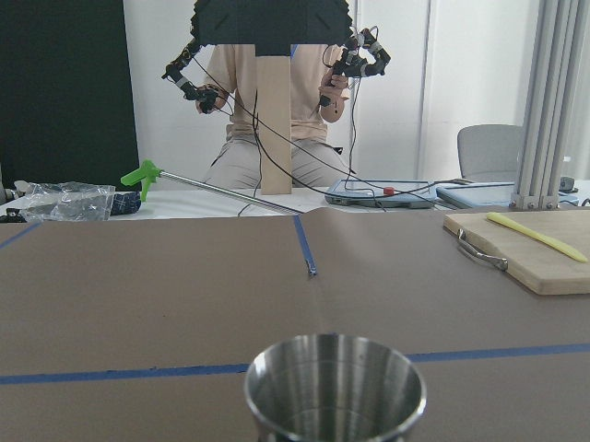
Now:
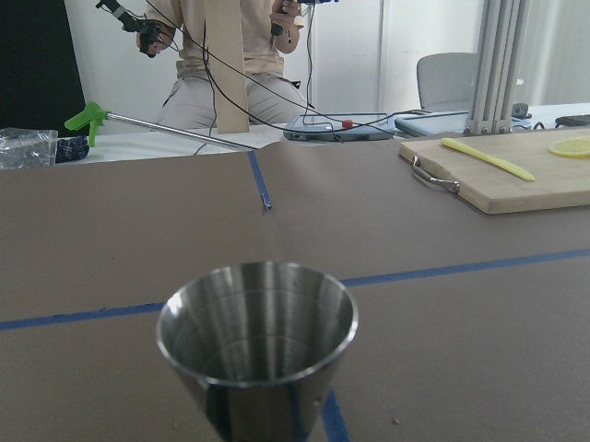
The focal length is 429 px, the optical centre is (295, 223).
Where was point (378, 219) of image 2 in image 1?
[424, 293]
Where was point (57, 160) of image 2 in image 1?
[111, 213]
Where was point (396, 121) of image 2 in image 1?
[438, 190]
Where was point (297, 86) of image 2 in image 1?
[339, 151]
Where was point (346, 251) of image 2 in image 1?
[392, 325]
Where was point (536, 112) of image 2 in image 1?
[583, 187]
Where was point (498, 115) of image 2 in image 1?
[545, 191]
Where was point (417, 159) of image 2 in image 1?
[462, 233]
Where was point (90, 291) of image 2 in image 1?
[142, 348]
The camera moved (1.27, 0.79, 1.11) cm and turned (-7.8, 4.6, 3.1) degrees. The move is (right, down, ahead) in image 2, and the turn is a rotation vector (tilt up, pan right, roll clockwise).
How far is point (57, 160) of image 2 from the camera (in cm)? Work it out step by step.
In image 1: (111, 213)
Lens distortion: small
With the camera's turn undone = (111, 213) rotated by (7.8, -4.6, -3.1) degrees = (64, 164)
Disparity in x = 64 − 57 = 7 px, too small to triangulate
Depth by eye ≈ 101.7 cm
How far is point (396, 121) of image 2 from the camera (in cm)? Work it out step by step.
In image 1: (438, 190)
Lens distortion: small
With the camera's turn undone = (438, 190) rotated by (7.8, -4.6, -3.1) degrees = (400, 125)
Disparity in x = 400 − 396 = 4 px, too small to triangulate
Depth by eye ≈ 121.0 cm
